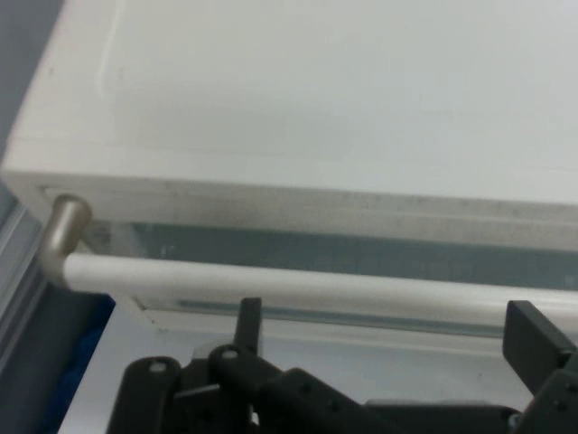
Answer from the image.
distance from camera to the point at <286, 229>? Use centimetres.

32.3

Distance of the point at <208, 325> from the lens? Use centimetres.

53.5

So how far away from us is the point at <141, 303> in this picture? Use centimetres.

49.7

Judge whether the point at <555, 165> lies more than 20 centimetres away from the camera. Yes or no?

Yes.

